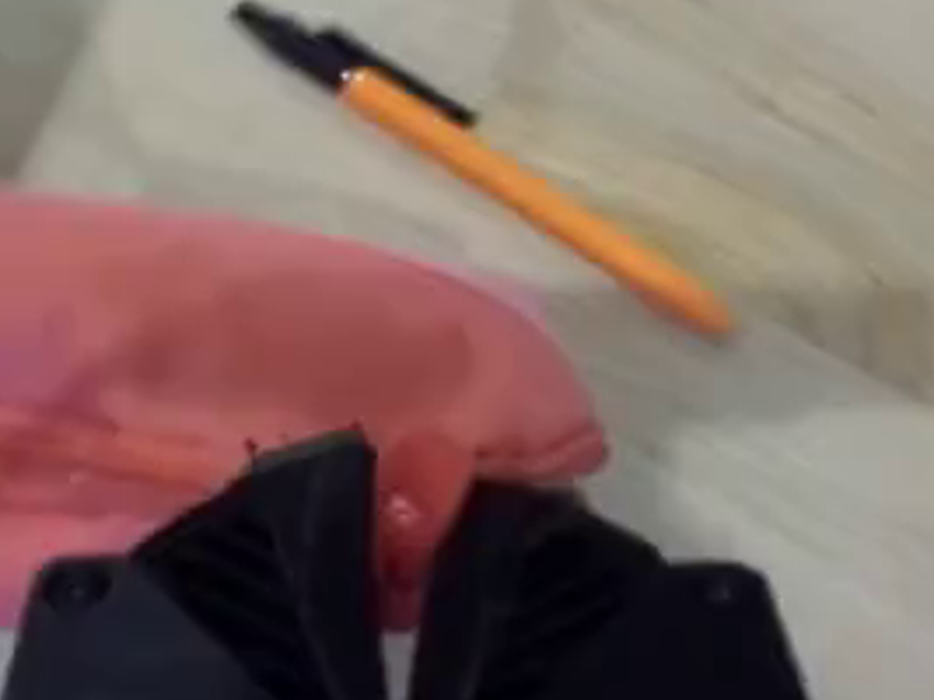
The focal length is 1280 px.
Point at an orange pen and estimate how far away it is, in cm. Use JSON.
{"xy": [327, 54], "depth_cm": 31.7}
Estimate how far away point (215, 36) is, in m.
0.33
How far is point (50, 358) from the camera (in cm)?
23.9
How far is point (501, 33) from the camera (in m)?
0.33
